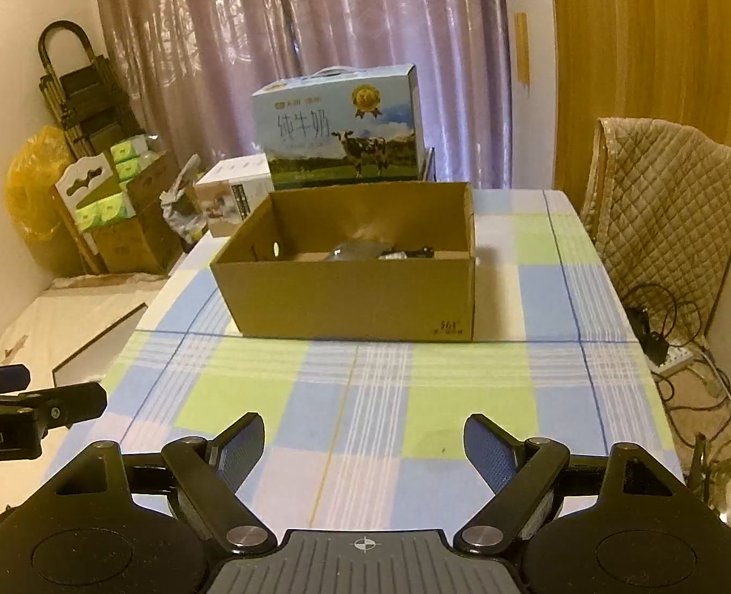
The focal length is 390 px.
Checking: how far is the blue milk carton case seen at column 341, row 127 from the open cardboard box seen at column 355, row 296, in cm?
32 centimetres
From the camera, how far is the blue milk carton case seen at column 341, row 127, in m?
0.63 metres
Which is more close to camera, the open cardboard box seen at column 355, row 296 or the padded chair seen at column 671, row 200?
the open cardboard box
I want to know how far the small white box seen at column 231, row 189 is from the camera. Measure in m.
0.76 metres
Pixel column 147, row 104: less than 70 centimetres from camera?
no
